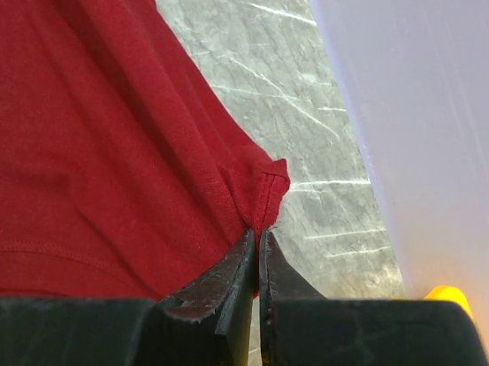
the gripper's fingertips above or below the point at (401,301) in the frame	above
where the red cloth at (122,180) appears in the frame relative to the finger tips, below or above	above
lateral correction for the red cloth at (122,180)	left 7.8cm
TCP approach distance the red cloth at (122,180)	5.1cm
